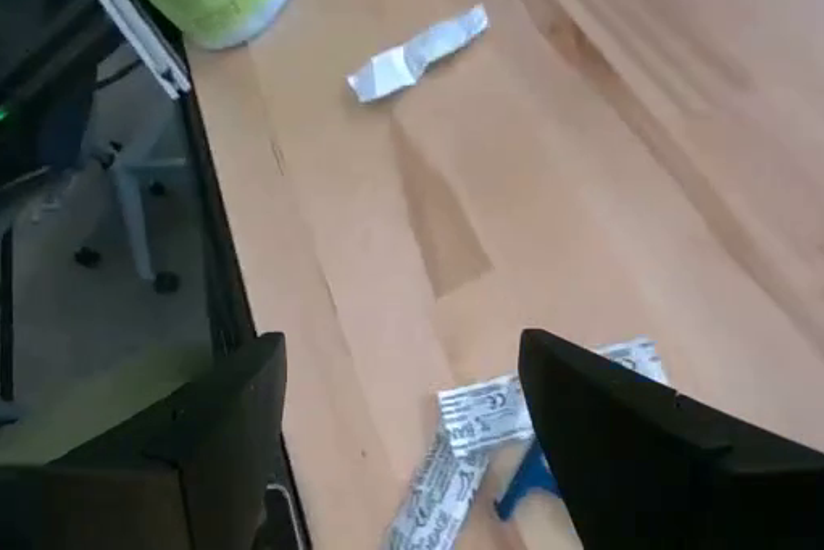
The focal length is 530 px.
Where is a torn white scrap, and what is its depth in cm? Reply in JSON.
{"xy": [392, 71], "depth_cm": 30.3}
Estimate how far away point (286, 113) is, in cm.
34.1
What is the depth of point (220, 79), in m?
0.39
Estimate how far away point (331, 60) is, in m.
0.34
